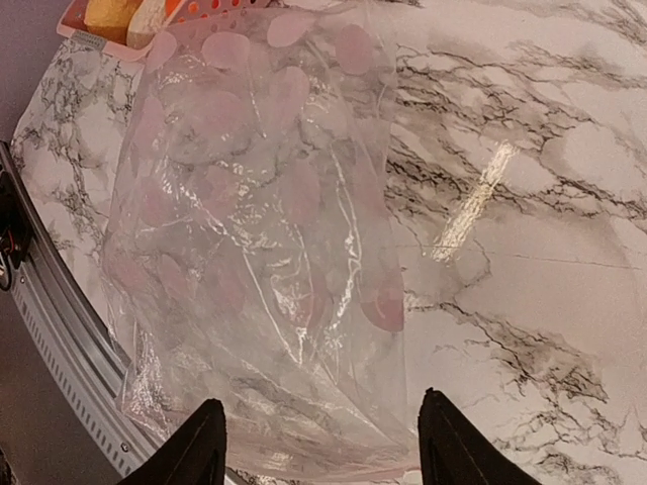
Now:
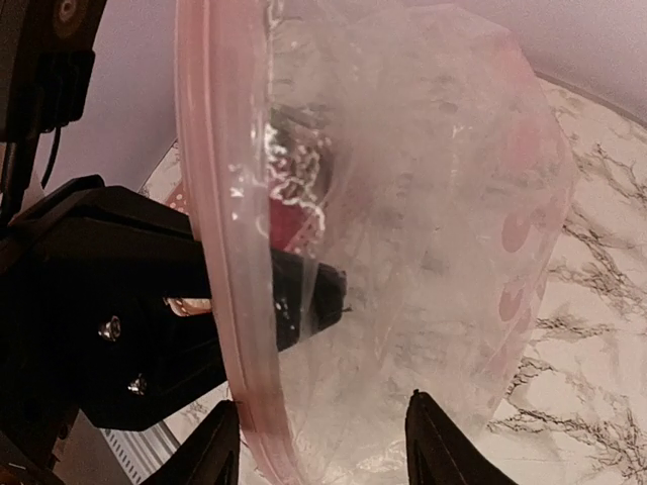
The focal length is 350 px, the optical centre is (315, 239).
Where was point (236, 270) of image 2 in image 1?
moved
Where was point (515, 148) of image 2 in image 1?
out of view
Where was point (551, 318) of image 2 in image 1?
[576, 57]
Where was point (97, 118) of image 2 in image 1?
out of view
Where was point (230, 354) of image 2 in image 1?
moved
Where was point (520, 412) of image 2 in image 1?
[560, 182]
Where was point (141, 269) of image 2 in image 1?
moved
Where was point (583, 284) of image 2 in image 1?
[608, 27]
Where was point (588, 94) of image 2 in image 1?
out of view
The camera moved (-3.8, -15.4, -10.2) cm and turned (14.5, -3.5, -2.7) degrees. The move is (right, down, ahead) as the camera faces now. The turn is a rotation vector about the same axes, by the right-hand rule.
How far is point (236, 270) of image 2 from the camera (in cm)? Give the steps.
Match in image 1: it moved, so can't triangulate
Estimated depth: about 8.1 cm
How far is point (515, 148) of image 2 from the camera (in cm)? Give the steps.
Match in image 1: out of view, so can't triangulate
Estimated depth: about 34.8 cm
